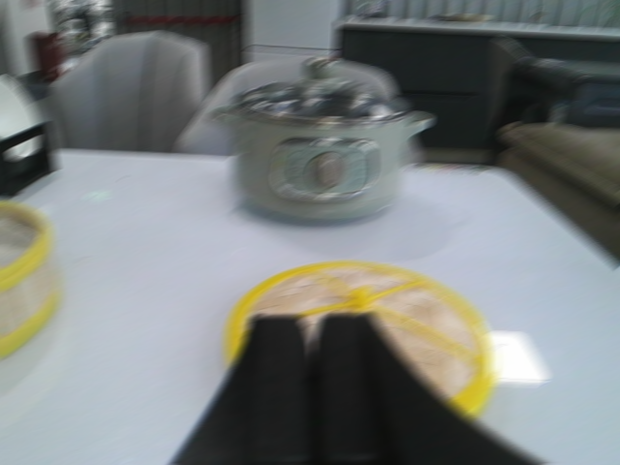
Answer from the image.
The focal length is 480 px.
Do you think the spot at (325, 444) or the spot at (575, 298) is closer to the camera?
spot at (325, 444)

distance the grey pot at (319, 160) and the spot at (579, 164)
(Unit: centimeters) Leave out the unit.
104.3

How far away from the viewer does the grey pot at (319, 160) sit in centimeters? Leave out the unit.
55.9

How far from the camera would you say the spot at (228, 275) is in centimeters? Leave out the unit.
50.3

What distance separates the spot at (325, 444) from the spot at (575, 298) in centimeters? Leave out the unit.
49.8

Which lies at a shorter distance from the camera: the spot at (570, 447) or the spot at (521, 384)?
spot at (570, 447)

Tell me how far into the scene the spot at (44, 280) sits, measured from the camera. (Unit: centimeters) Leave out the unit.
41.2

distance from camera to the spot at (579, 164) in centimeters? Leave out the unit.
130.4

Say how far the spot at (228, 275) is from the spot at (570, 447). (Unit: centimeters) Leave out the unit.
33.0

